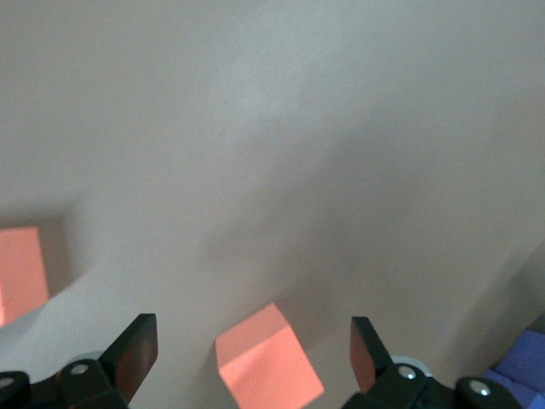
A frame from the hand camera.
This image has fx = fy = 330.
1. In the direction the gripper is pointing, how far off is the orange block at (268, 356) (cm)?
7.1 centimetres.
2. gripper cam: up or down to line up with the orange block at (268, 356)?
Down.
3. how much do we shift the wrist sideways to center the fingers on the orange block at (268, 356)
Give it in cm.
Right by 0.5 centimetres.
